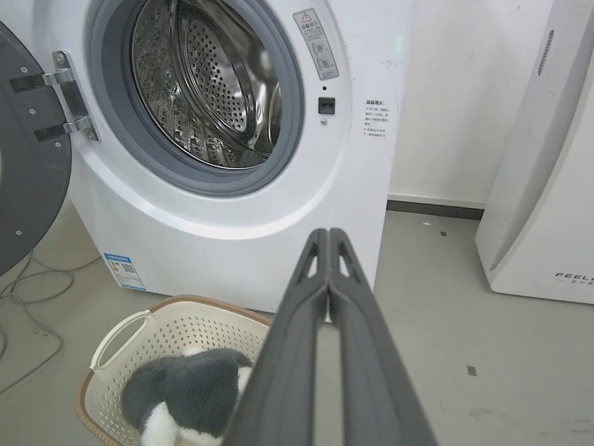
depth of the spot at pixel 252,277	625 mm.
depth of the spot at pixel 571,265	592 mm.
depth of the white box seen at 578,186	490 mm.
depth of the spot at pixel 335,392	560 mm.
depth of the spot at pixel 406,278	784 mm.
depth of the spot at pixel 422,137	860 mm.
